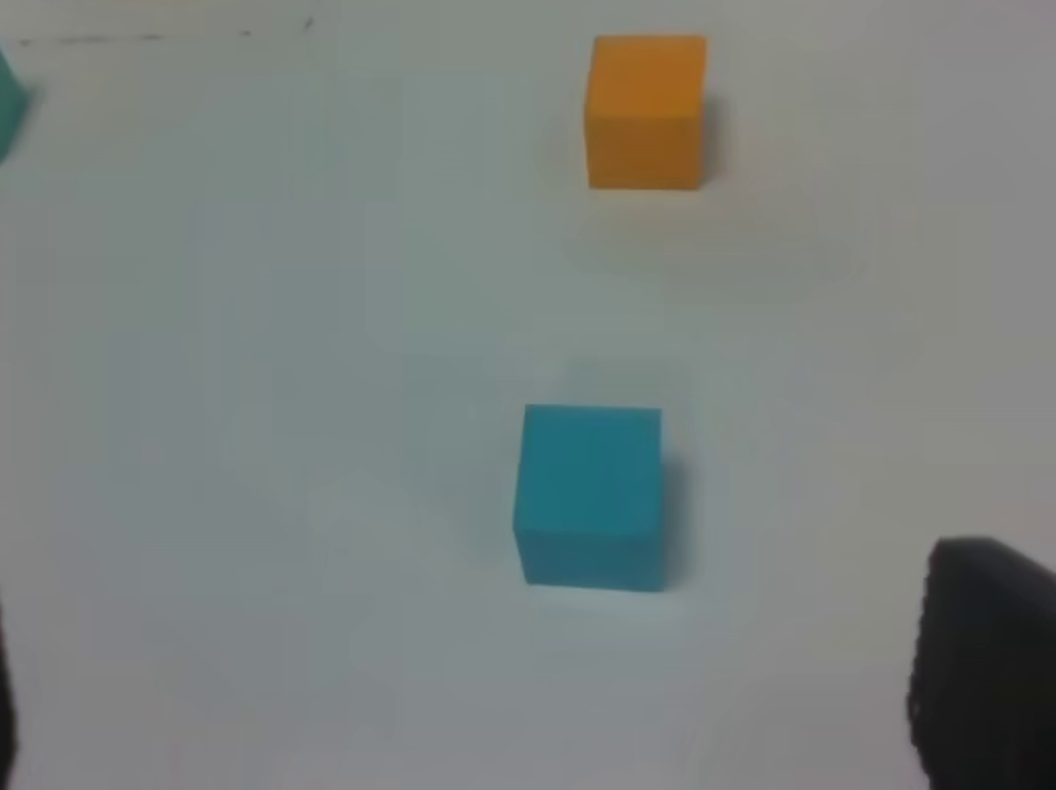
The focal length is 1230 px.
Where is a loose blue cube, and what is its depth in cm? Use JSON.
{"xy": [591, 495], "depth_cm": 35.3}
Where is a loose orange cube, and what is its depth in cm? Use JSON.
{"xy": [644, 113], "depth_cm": 43.3}
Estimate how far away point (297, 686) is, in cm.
37.4
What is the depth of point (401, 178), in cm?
49.4
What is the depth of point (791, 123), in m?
0.474
